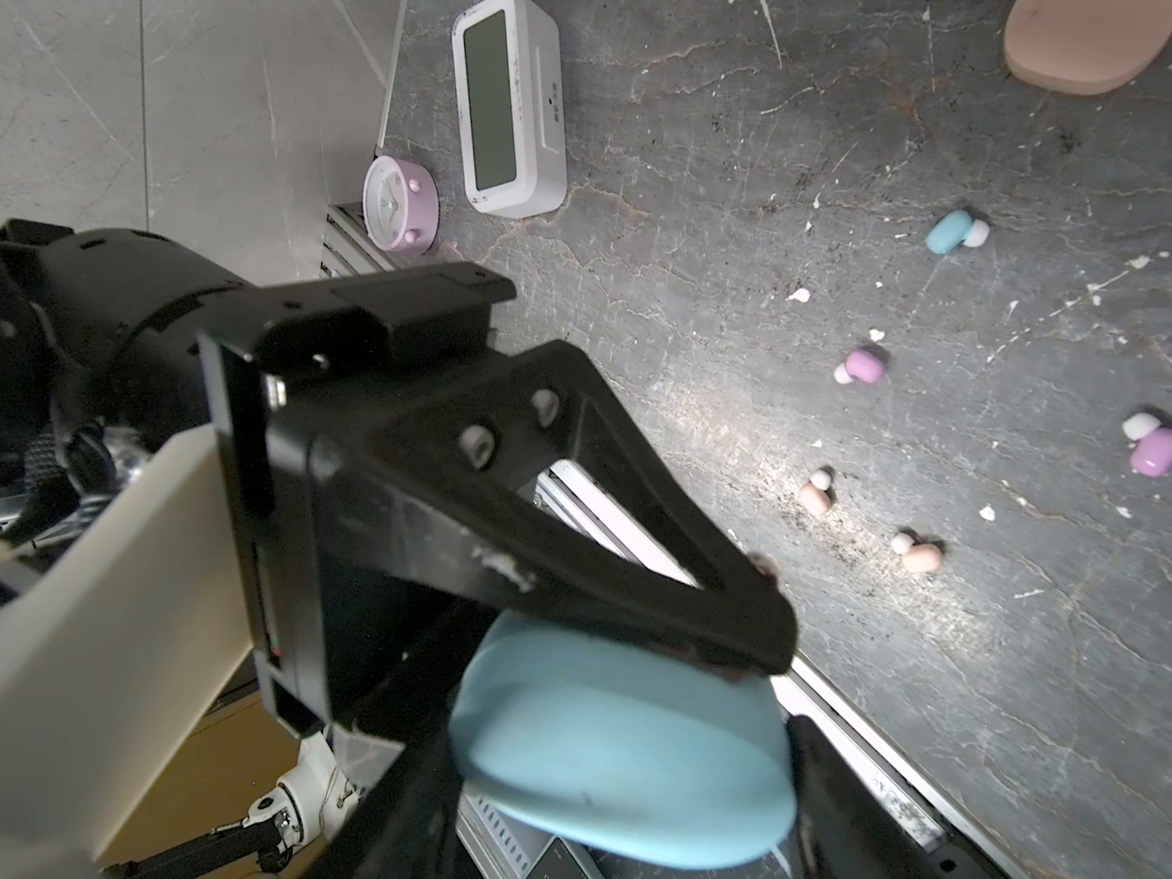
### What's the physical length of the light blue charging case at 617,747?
Approx. 5.5 centimetres

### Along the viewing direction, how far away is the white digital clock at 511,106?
Approx. 38.3 centimetres

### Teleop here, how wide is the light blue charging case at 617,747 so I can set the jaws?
Approx. 3.3 centimetres

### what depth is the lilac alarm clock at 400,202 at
Approx. 49.9 centimetres

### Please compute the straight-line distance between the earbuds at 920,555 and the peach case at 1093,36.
Approx. 23.9 centimetres

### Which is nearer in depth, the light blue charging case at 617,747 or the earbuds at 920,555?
The light blue charging case

